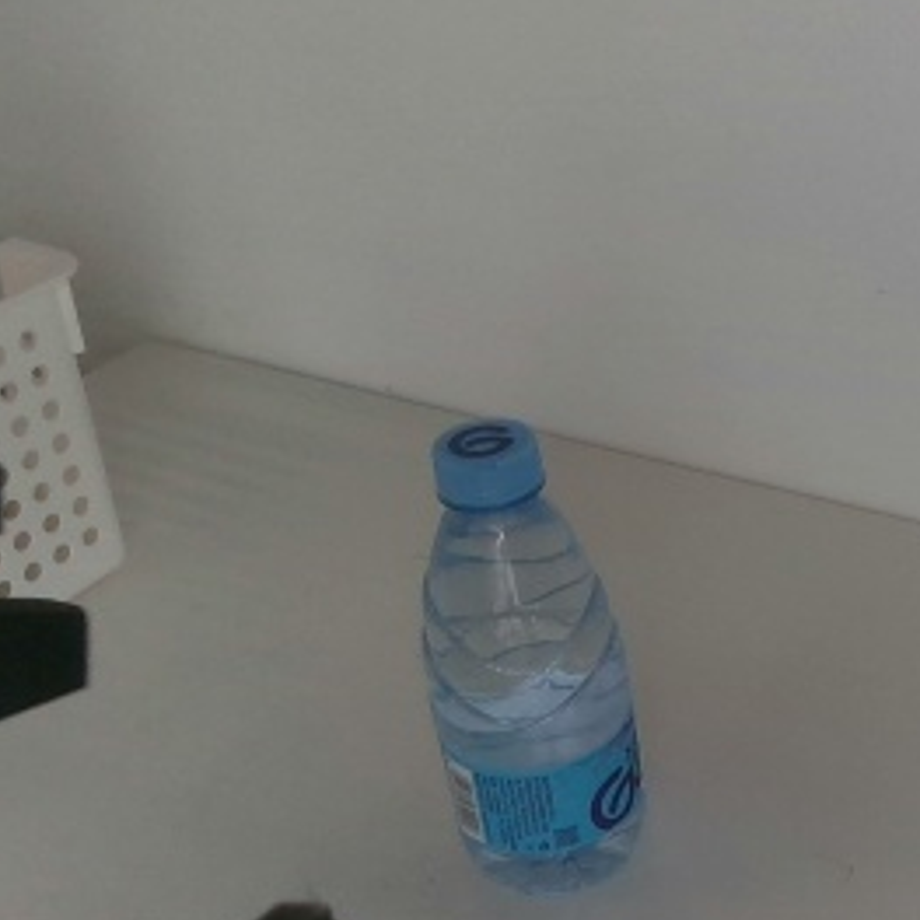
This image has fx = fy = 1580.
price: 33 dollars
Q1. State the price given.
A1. The price given is 33 dollars.

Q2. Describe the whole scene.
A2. A clear plastic bottle with a blue cap and label stands on a pale, plain surface in front of a light wall. Part of a white basket with round holes shows at the left edge. Dark shapes, probably parts of the gripper, poke in at the left and bottom edges.

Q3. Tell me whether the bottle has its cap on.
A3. Yes, the bottle has its cap on.

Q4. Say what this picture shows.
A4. A clear plastic bottle with a blue cap and blue label stands on a pale surface, with part of a white perforated basket at the left.

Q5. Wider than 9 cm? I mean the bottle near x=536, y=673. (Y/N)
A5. N.

